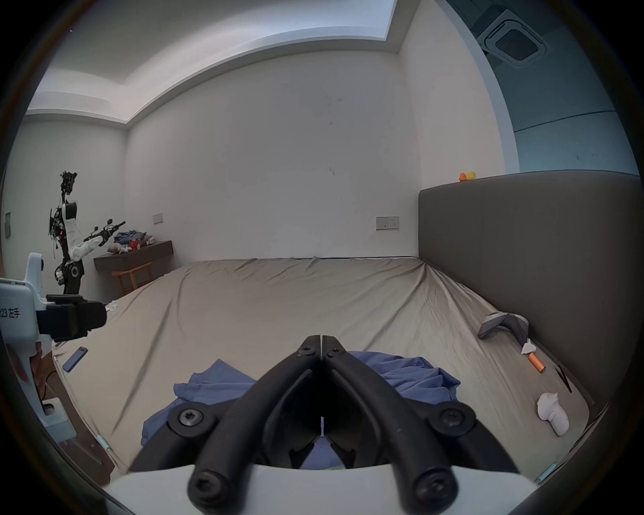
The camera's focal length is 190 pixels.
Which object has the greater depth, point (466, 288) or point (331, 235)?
point (331, 235)

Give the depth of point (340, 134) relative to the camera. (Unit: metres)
1.21 meters

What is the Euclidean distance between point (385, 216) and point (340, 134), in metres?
0.70 meters

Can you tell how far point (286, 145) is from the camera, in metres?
1.26 meters

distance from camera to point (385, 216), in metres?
1.34 meters

